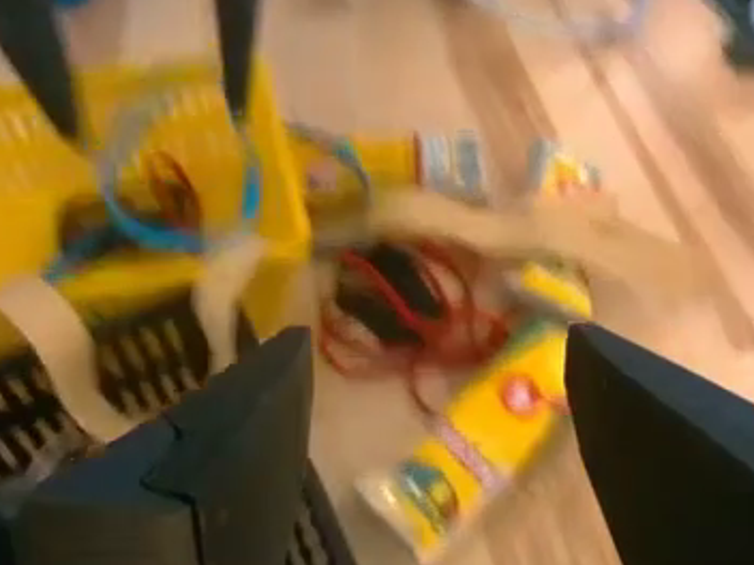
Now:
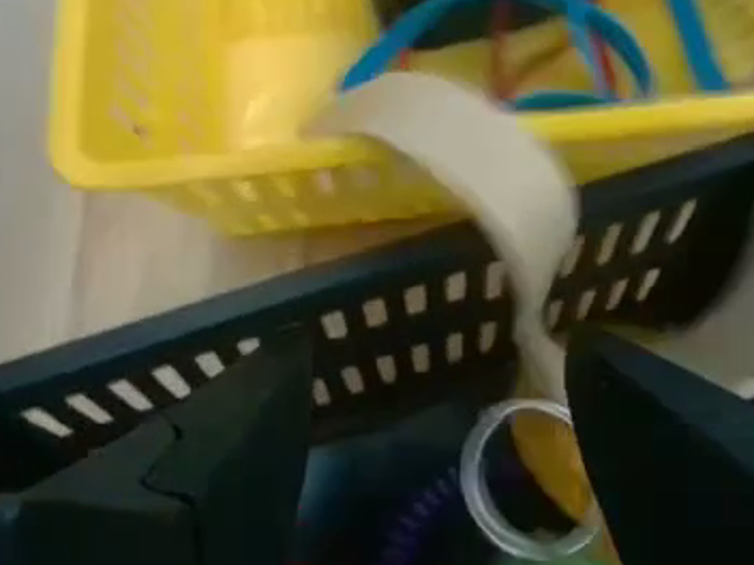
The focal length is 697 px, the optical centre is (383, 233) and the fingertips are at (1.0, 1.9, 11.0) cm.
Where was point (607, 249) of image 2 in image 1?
[135, 357]
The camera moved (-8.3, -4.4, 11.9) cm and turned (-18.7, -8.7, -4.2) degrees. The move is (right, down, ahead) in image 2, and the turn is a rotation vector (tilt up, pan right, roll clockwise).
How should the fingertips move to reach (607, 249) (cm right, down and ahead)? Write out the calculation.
In image 1: (135, 357)
Lens distortion: small
Corrected for the turn = (135, 357) rotated by (18.7, 8.7, 4.2) degrees = (250, 113)
Parallax in x = 250 - 607 = -357 px
Pixels from centre = 250 - 383 = -133 px
Depth = (focal length * move right - pixels from centre * move ahead) / parallax = (697 * (-8.3) - (-133) * 11.9) / (-357) = (-5785.1 - (-1582.7)) / (-357) = -4202.4 / (-357) = 11.8 cm
Right of the camera = (x - centre x) * depth / focal length = (607 - 383) * 11.8 / 697 = 3.8 cm
Down from the camera = (y - centre y) * depth / focal length = (249 - 233) * 11.8 / 697 = 0.3 cm
From the fingertips = (right, down, depth) - fingertips = (3.8, 0.3, 11.8) - (1.0, 1.9, 11.0) = (2.8, -1.6, 0.8) cm
Would the fingertips close on that exact spot? maybe
